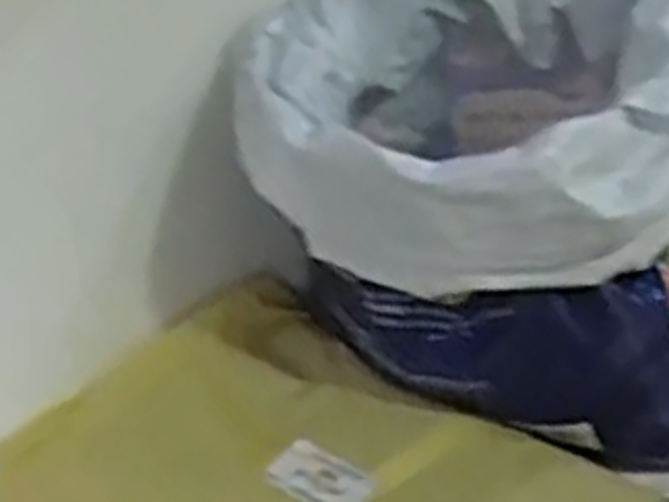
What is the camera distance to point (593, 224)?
2.162 ft

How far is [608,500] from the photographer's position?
0.71m

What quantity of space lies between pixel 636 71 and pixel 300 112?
0.690 feet

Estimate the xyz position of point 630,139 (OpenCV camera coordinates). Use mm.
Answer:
(165, -63, 675)

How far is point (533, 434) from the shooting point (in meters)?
0.79

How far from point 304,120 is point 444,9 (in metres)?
0.18

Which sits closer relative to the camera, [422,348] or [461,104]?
[422,348]

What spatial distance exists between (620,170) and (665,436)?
0.19 meters

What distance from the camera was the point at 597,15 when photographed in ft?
2.73

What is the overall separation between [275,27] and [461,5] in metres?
0.13

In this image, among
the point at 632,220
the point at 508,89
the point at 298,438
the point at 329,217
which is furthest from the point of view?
the point at 508,89

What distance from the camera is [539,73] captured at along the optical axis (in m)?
0.91

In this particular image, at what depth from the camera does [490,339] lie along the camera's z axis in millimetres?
752

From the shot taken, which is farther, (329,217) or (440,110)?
(440,110)

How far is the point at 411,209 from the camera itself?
27.01 inches

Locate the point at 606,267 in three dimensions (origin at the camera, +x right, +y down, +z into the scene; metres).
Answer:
(0.157, 0.009, 0.701)

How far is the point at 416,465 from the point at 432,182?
198 mm

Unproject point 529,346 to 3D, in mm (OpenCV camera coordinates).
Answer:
(120, 58, 748)

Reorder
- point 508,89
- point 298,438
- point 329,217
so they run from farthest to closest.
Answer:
point 508,89, point 298,438, point 329,217

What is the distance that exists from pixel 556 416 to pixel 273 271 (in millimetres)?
254

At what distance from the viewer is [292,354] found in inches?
34.42

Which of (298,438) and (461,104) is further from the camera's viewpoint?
(461,104)

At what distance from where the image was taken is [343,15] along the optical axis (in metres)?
0.86
